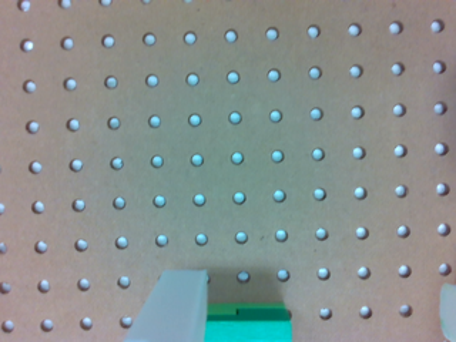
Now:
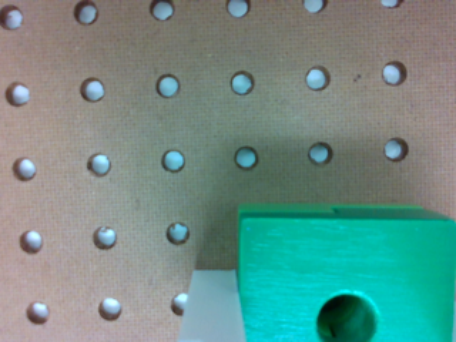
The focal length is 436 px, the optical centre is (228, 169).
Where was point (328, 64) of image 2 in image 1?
[246, 231]
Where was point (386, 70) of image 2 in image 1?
[278, 232]
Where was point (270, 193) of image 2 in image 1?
[216, 298]
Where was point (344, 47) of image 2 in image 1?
[255, 222]
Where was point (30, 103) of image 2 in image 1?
[89, 249]
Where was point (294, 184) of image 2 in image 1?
[229, 293]
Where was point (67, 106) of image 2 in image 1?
[108, 251]
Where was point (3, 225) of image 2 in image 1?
[72, 314]
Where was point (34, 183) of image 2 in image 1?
[90, 291]
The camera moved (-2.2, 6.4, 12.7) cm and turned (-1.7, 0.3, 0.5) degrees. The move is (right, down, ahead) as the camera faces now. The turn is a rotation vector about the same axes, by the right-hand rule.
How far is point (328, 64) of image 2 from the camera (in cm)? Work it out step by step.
Same point in image 1: (246, 231)
Lens distortion: small
Without the rotation = (246, 231) rotated by (1.7, -0.3, -0.5) degrees = (244, 218)
Disparity in y = 218 - 64 = 154 px
Pixels from centre = 218 - 169 = 49 px
Depth = (focal length · move down - pixels from centre · move ahead) / disparity = (436 · 6.4 - 49 · 12.7) / 154 = (2790.4 - 622.3) / 154 = 2168.1 / 154 = 14.1 cm
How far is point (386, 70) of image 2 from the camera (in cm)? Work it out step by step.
Same point in image 1: (278, 232)
Lens distortion: small
Without the rotation = (278, 232) rotated by (1.7, -0.3, -0.5) degrees = (276, 218)
Disparity in y = 218 - 70 = 148 px
Pixels from centre = 218 - 169 = 49 px
Depth = (focal length · move down - pixels from centre · move ahead) / disparity = (436 · 6.4 - 49 · 12.7) / 148 = (2790.4 - 622.3) / 148 = 2168.1 / 148 = 14.6 cm
